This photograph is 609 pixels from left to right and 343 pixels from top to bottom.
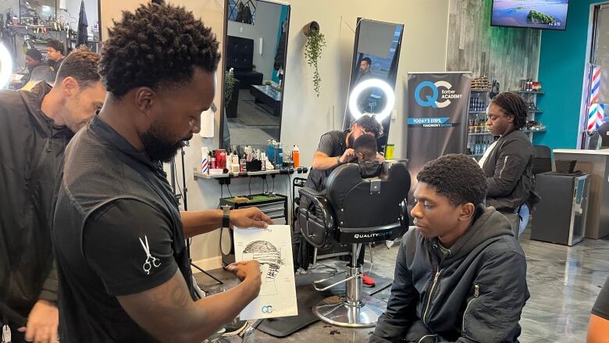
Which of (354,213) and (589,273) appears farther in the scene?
(589,273)

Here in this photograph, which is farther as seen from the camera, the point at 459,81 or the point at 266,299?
the point at 459,81

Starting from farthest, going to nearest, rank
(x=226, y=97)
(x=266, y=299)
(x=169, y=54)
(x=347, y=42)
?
(x=347, y=42)
(x=226, y=97)
(x=266, y=299)
(x=169, y=54)

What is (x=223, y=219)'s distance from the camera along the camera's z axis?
1.62 metres

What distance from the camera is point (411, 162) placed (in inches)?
237

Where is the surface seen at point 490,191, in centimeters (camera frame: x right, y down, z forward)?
(131, 14, 317)

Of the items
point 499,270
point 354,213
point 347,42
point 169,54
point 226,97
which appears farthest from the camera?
point 347,42

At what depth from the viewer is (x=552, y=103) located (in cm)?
831

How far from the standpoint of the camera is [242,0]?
14.4 ft

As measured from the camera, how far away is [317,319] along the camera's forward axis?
11.4ft

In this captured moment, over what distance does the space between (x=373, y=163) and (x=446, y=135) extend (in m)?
3.06

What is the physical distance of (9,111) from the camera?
162cm

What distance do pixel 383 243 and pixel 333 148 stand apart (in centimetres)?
216

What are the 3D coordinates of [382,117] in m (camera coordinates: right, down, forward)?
(0.96, -0.67, 5.61)

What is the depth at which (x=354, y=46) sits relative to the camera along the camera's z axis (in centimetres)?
530

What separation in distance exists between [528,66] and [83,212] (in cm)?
901

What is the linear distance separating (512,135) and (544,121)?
6054 mm

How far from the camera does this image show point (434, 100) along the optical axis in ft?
19.5

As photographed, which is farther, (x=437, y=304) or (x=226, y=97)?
(x=226, y=97)

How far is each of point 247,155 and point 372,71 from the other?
1.92 m

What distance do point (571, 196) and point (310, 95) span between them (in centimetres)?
350

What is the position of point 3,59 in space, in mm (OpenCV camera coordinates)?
(-2201, -817, 3305)

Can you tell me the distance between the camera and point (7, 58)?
131 inches
